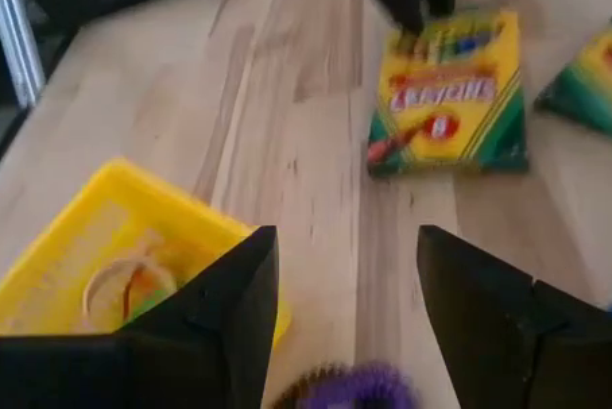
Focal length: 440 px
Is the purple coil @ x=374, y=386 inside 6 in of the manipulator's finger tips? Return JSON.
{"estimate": true}

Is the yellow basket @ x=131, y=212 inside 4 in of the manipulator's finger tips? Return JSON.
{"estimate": false}

